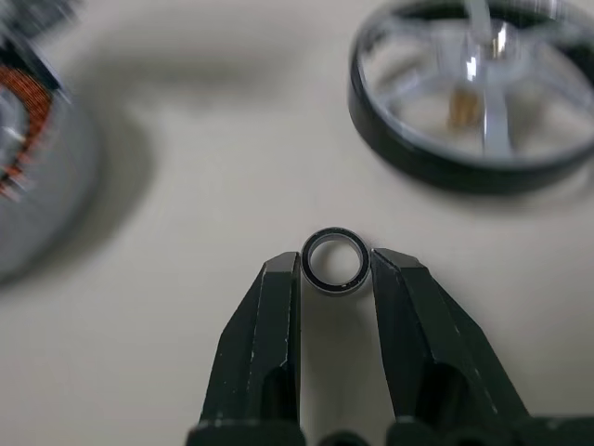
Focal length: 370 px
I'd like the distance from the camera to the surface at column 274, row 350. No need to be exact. 63 millimetres.
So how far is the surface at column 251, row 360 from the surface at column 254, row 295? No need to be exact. 17 millimetres.
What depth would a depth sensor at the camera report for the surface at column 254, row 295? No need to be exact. 76 millimetres.
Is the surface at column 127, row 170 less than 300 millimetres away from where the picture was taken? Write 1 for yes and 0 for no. 1
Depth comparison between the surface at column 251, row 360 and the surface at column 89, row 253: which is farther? The surface at column 89, row 253.
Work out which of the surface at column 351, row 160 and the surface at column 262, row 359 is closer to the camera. The surface at column 262, row 359.
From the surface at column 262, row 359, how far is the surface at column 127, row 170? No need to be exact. 100 millimetres.
